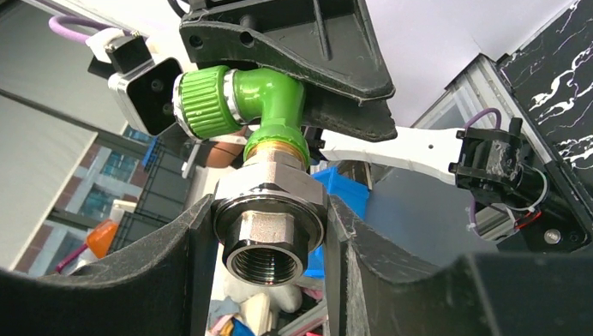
> Checking: how far is pixel <435, 73> from my camera right now, in inches?
approx. 29.8 inches
> How much distance separates the camera from pixel <382, 266>, in inches?
approx. 3.0 inches
> Report the depth value at pixel <108, 197>. I need it in inches.
approx. 109.1 inches
> how far between pixel <393, 91> and pixel <494, 60>
I need it in inches.
approx. 27.4 inches
